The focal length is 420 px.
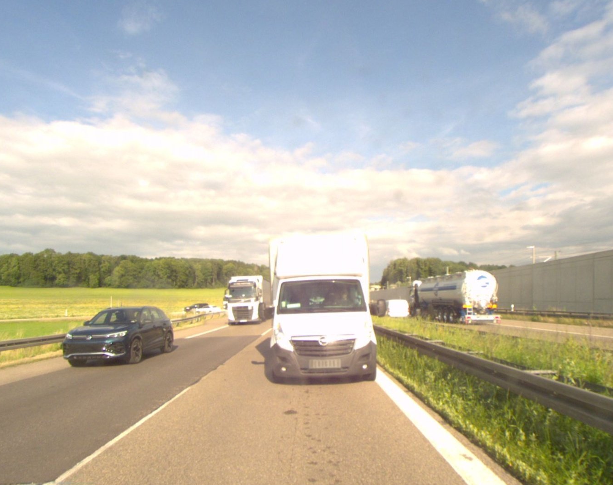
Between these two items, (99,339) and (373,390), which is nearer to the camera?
(373,390)

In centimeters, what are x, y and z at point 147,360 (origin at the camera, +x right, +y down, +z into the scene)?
(-504, 375, 1283)

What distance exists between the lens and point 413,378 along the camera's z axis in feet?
24.6

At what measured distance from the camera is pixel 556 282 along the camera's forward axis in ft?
138

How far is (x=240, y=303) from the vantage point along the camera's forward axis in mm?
31872

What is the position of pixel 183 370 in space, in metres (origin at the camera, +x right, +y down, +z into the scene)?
(-3.24, 3.35, 10.57)

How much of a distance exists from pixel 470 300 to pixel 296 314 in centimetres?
2287

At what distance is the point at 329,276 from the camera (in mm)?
9037

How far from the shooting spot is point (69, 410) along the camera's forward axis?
21.7 feet

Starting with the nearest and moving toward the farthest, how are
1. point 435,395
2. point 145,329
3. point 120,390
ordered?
point 435,395 < point 120,390 < point 145,329

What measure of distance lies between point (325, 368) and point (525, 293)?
156 ft

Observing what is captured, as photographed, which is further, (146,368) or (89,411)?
(146,368)

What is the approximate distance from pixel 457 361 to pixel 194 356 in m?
9.78

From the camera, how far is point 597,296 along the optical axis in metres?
35.8

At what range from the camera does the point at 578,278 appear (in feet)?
127

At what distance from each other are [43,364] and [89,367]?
7.53 ft

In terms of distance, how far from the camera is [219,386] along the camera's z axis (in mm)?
8231

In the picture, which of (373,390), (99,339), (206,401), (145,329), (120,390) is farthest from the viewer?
(145,329)

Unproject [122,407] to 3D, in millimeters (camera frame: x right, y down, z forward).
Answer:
(-3103, 2771, 6679)

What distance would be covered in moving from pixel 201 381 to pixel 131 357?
129 inches

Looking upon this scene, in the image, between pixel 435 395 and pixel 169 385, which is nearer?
pixel 435 395

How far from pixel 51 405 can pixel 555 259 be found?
46.2 m

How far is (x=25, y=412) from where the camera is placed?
6602 mm
